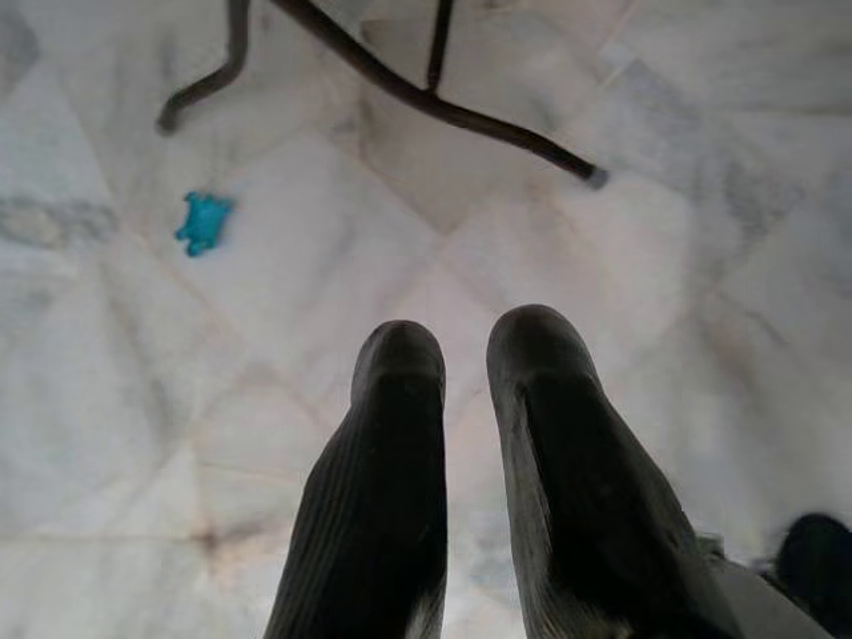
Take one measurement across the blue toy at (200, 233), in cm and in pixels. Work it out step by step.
Physical span ≈ 9.1 cm
Endpoints: (195, 256), (210, 195)
Span in pixels = √((210 − 195)² + (256 − 195)²) = 63 px
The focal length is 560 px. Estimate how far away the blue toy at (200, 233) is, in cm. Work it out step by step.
Distance from the camera = focal length × physical span ÷ span in pixels = 560 × 9.1 ÷ 63 = 80.9 cm
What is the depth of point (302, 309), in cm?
75.5
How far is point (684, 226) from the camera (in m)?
0.67
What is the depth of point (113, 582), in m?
0.79
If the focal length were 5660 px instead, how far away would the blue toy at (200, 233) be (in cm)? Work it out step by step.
Distance from the camera = focal length × physical span ÷ span in pixels = 5660 × 9.1 ÷ 63 = 817.6 cm
